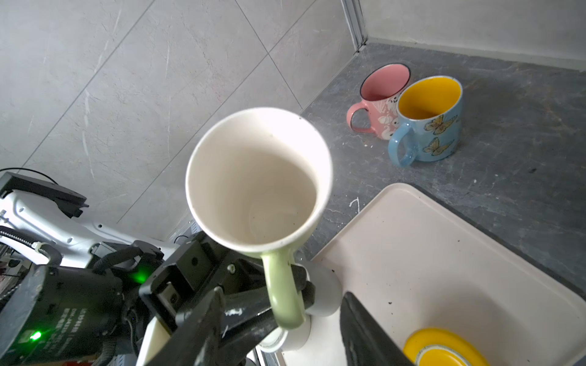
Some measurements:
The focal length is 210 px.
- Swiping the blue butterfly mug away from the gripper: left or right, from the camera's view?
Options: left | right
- right
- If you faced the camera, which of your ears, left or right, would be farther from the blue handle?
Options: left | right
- right
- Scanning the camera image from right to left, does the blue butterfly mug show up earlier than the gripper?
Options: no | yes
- yes
